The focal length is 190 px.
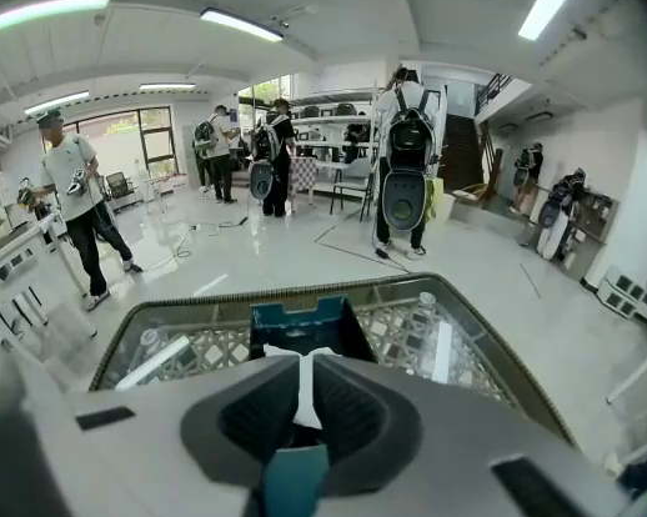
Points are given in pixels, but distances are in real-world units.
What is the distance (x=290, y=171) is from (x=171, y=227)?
1.87 metres

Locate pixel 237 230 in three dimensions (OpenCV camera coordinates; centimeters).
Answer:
(-103.3, -34.6, 213.3)

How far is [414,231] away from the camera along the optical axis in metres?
1.63

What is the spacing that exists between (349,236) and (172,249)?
77.79 inches

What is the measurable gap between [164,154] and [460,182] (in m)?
8.74

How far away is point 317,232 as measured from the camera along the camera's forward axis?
2135 mm

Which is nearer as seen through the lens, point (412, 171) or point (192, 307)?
point (192, 307)

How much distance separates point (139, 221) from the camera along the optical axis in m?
2.44

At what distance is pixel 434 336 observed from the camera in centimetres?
26.7

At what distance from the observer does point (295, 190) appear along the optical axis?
255.5 centimetres

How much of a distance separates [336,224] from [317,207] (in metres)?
0.71

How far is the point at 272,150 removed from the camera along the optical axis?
1.94 m

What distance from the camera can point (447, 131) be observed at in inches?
205.93

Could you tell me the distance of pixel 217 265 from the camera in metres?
1.50

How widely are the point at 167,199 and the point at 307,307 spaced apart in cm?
529.7

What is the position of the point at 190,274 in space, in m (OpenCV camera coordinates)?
(-1.125, 0.133, 1.372)

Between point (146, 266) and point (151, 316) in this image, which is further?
point (146, 266)

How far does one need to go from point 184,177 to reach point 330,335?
19.811 feet

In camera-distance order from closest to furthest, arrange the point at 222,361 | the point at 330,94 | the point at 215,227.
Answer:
the point at 222,361 → the point at 215,227 → the point at 330,94

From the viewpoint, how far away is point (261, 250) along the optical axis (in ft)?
5.75

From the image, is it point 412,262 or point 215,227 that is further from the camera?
point 215,227

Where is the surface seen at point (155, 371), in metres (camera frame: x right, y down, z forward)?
(-0.224, 0.155, 0.174)

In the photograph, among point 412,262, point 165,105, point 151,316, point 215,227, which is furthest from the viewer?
point 165,105
